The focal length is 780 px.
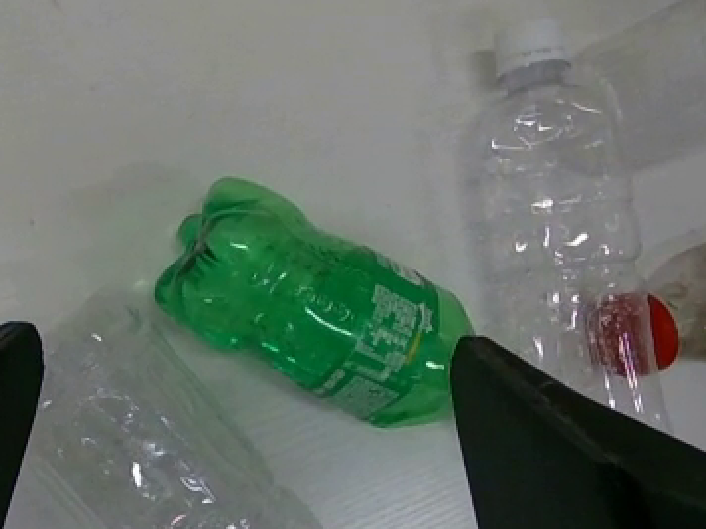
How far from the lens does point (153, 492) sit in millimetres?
287

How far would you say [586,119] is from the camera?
354mm

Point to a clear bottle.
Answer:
[205, 522]

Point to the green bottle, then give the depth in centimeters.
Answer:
(324, 302), 27.3 centimeters

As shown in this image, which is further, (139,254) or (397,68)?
(397,68)

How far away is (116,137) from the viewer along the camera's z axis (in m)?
0.30

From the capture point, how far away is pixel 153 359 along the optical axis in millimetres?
293

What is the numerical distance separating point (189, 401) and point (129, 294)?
47 mm

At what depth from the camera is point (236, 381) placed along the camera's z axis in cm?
30.9

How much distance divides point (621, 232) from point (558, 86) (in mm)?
71

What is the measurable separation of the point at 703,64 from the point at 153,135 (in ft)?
0.75

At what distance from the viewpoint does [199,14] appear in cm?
32.1

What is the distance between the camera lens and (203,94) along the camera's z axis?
31.7 cm

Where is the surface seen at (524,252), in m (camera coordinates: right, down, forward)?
(0.081, -0.006, 0.383)

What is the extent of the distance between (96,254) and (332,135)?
0.12m

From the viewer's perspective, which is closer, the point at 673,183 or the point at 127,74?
the point at 127,74

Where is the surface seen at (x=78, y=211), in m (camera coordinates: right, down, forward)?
(-0.104, -0.020, 0.286)

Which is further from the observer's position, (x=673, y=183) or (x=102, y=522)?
(x=673, y=183)

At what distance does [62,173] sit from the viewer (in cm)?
28.5
